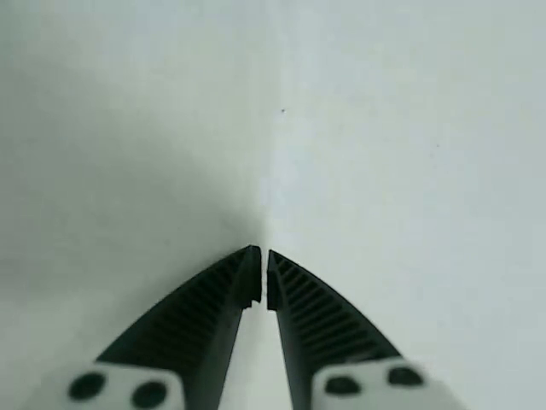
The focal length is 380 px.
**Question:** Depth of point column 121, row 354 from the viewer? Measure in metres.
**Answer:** 0.085

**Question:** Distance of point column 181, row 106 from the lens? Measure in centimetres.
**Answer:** 11.6

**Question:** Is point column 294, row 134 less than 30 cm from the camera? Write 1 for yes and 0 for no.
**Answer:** 1

